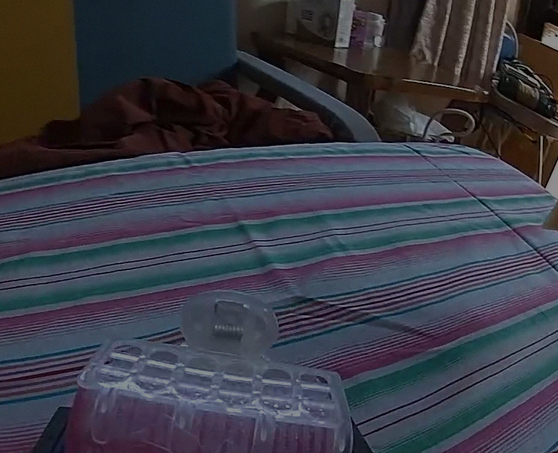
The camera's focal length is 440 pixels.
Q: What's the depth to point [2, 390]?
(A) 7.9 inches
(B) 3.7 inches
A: (A)
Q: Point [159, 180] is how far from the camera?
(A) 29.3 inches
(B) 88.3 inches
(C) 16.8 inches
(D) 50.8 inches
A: (C)
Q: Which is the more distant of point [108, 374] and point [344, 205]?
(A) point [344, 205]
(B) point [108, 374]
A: (A)
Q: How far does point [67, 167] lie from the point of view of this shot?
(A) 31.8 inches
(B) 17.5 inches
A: (B)
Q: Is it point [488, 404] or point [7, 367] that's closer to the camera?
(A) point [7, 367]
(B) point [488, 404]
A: (A)
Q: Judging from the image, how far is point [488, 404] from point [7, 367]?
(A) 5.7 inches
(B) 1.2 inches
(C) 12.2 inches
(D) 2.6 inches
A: (C)
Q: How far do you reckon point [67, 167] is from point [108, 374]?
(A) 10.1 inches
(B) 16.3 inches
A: (B)
